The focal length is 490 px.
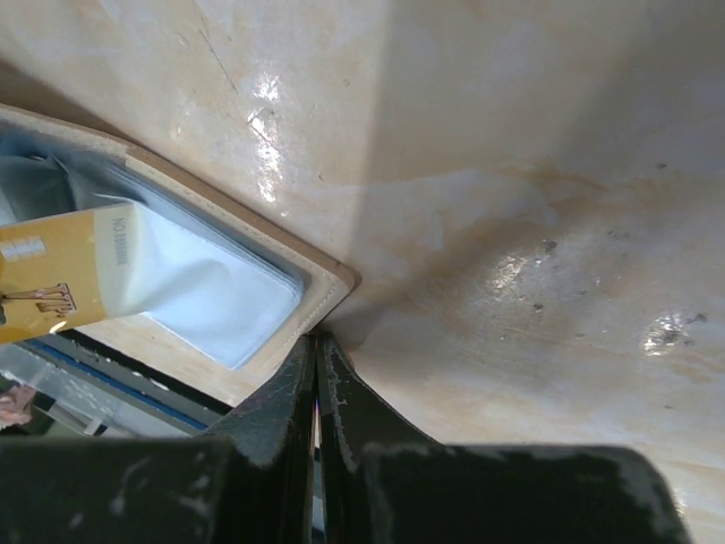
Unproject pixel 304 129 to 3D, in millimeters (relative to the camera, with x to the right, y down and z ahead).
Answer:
(-10, -24, 82)

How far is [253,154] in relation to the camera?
0.09 m

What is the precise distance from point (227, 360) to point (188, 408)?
198 mm

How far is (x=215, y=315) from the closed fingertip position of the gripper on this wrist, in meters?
0.03

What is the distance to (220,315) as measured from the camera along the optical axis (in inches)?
5.80

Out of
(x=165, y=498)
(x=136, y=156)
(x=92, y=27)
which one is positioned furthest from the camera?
(x=136, y=156)

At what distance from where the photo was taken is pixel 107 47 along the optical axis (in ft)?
0.28

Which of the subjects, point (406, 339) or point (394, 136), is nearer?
point (394, 136)

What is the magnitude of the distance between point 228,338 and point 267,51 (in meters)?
0.11

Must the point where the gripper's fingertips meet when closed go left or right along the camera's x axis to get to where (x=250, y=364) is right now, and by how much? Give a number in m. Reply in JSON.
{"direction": "left", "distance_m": 0.033}

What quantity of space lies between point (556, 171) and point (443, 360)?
0.07 m

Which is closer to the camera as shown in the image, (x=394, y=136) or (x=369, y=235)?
(x=394, y=136)

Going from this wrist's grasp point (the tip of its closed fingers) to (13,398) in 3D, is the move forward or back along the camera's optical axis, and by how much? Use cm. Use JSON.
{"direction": "forward", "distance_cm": 269.6}

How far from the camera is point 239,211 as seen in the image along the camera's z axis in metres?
0.11

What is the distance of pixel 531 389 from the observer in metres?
0.12

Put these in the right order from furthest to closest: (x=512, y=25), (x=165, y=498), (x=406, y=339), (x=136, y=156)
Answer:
(x=406, y=339), (x=136, y=156), (x=512, y=25), (x=165, y=498)

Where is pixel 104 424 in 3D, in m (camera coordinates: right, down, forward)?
(-0.397, 0.235, 0.723)

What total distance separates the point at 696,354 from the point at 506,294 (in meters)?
0.03

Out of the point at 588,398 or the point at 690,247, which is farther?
the point at 588,398

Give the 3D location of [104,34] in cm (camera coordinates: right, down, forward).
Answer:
(-4.5, -4.1, 8.1)

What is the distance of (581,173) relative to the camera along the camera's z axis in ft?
0.23

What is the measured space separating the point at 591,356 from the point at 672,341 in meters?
0.02

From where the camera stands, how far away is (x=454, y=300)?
0.10 m

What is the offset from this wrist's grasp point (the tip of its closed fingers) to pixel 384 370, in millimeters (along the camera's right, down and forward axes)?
(20, 8, 2)

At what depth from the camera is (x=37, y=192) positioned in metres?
0.12

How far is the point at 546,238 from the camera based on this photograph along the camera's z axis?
3.19 inches

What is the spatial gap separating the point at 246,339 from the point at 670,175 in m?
0.12
